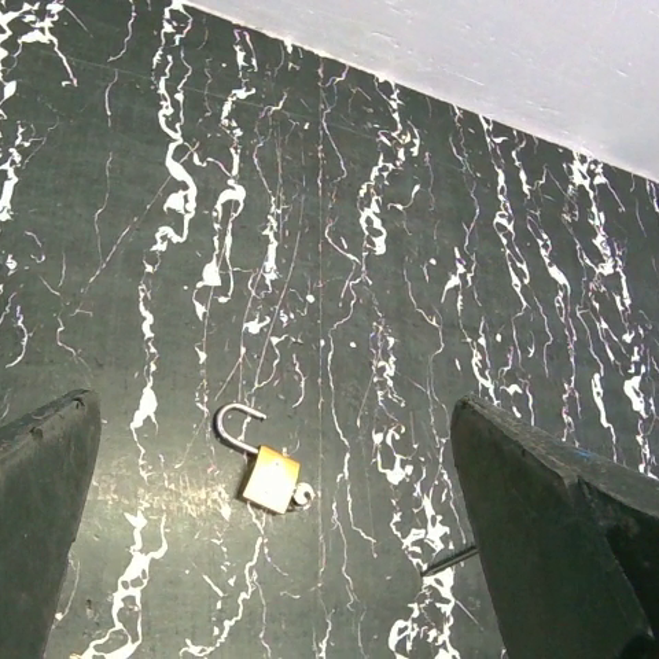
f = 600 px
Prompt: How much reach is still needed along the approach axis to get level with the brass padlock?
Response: About 8.8 cm.

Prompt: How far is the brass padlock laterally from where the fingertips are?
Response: Left 0.5 cm.

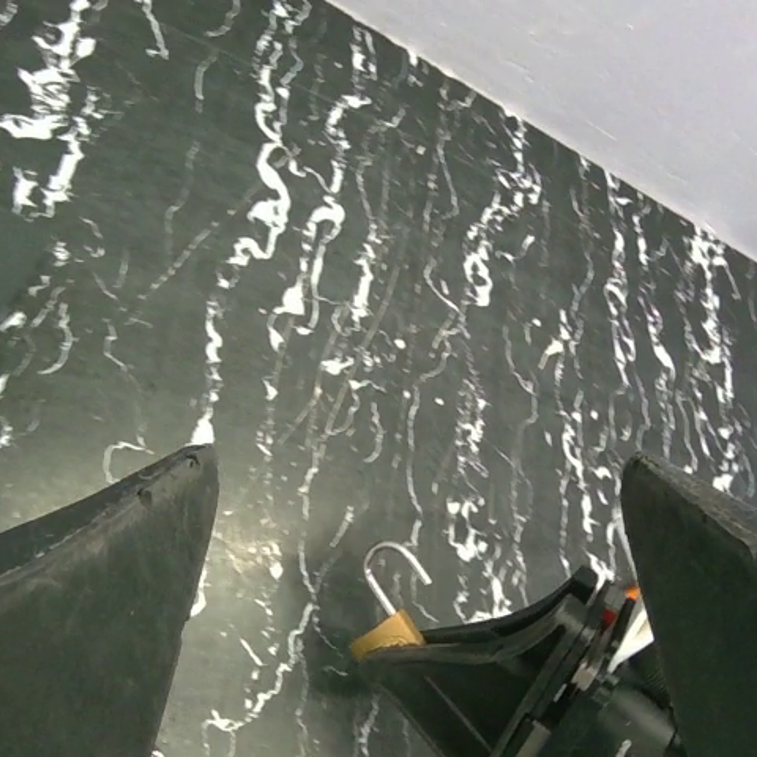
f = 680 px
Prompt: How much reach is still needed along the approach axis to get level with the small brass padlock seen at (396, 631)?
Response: About 4.3 cm.

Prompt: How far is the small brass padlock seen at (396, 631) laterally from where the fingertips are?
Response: Left 1.3 cm.

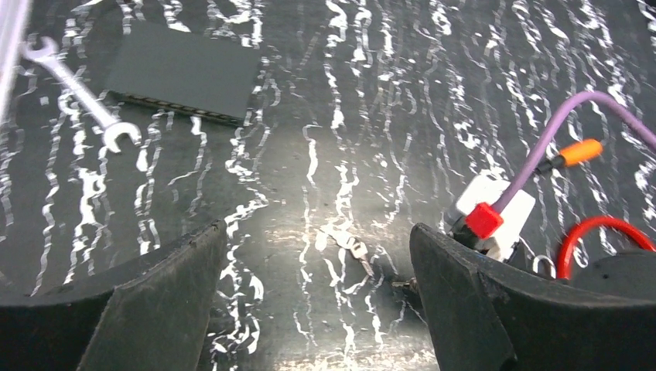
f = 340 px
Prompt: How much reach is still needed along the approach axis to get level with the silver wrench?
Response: About 21.5 cm.

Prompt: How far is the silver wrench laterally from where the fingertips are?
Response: Left 23.5 cm.

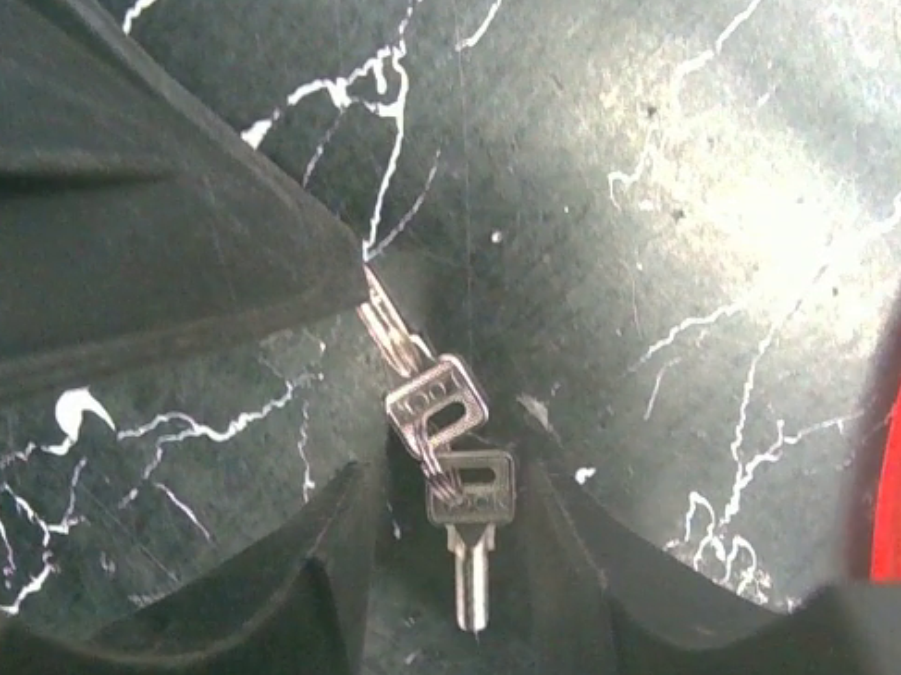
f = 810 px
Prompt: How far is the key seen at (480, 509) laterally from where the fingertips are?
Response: Right 1.2 cm.

